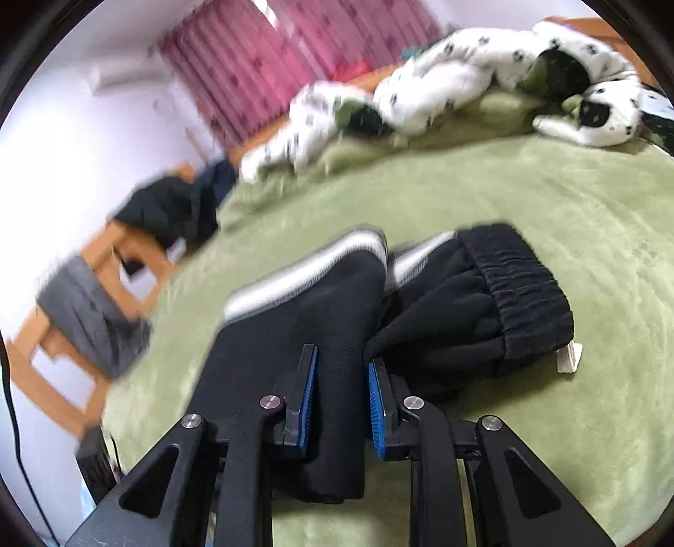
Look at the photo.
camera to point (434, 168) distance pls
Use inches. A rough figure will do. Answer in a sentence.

The camera is separated from point (434, 168) by 19 in.

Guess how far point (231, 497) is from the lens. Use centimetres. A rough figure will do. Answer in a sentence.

The distance from the camera to point (231, 497) is 4 cm.

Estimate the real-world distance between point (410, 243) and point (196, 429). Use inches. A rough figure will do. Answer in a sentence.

A straight line from point (410, 243) to point (196, 429) would be 13 in long.

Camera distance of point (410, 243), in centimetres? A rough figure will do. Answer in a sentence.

Point (410, 243) lies at roughly 35 cm from the camera.

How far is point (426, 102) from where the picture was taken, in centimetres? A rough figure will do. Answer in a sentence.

In camera coordinates, point (426, 102) has a depth of 45 cm.

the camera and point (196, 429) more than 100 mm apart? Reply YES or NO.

NO

